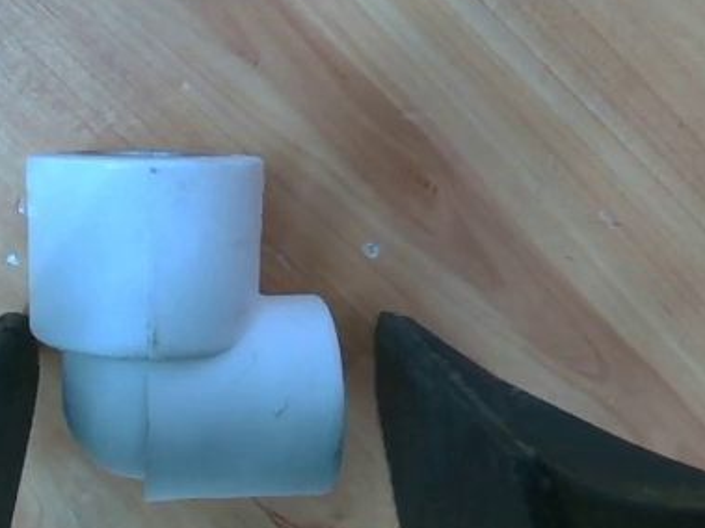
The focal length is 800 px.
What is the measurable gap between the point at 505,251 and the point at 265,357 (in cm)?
5.7

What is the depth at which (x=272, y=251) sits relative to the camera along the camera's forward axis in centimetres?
15.0

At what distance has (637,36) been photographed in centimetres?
15.5

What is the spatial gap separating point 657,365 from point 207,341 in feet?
0.313

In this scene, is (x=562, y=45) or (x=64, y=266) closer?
(x=64, y=266)

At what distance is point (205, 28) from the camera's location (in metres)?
0.140

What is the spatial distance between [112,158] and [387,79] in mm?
58

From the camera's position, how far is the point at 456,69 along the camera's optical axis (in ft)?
0.492

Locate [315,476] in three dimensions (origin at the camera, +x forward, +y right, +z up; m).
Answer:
(0.128, -0.006, -0.034)

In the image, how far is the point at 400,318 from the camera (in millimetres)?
146

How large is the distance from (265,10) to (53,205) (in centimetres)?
5.5

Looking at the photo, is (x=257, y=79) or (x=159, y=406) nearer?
(x=159, y=406)

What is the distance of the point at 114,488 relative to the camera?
152 millimetres

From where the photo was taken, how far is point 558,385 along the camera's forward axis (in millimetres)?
166

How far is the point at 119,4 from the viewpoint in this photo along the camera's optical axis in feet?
0.446

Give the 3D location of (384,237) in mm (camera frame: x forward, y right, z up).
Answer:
(153, 5, 5)

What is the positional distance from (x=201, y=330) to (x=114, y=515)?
6.1 cm

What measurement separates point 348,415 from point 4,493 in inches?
2.74

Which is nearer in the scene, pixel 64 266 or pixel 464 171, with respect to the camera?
pixel 64 266

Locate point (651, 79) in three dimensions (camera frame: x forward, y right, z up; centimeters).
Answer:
(15.7, 5.4, 3.4)

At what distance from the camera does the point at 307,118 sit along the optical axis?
146mm
